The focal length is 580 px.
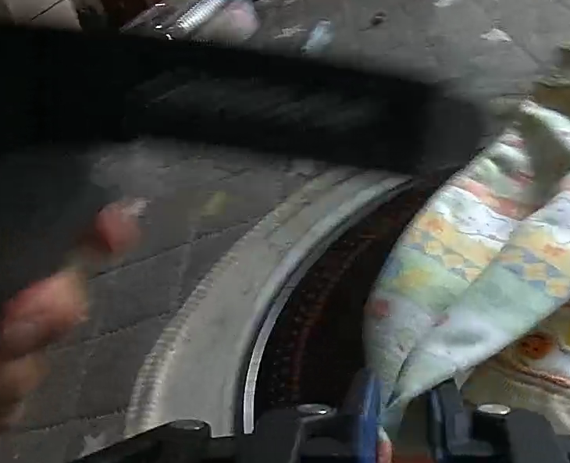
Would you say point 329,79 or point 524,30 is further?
point 524,30

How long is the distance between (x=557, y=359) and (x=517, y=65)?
22.3 cm

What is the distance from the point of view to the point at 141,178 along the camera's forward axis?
1.364ft

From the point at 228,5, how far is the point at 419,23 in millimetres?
190

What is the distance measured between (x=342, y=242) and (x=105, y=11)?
15.899 ft

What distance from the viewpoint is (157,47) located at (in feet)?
0.302

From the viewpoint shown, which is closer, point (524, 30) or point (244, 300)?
point (244, 300)

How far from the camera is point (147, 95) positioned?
3.72 inches

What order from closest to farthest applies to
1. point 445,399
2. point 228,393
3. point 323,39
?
1. point 445,399
2. point 228,393
3. point 323,39

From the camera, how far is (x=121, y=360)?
266mm

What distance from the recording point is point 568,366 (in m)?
0.164

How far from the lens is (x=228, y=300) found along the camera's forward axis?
0.881 ft

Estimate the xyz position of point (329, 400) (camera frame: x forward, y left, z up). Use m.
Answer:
(0.204, -0.015, -0.061)

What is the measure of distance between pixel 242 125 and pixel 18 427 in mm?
236

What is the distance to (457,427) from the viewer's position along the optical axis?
9.5 cm

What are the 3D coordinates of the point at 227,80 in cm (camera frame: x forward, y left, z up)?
(9.7, 1.0, 2.6)

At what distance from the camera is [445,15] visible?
0.432 meters

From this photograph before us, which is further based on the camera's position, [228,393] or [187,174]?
[187,174]

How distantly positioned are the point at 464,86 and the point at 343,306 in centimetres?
17.3

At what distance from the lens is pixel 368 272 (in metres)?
0.246

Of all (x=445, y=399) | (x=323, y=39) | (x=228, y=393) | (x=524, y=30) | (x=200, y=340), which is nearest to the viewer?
(x=445, y=399)

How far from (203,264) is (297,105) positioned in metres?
0.205

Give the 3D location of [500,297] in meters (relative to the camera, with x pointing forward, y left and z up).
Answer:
(0.174, -0.068, -0.021)
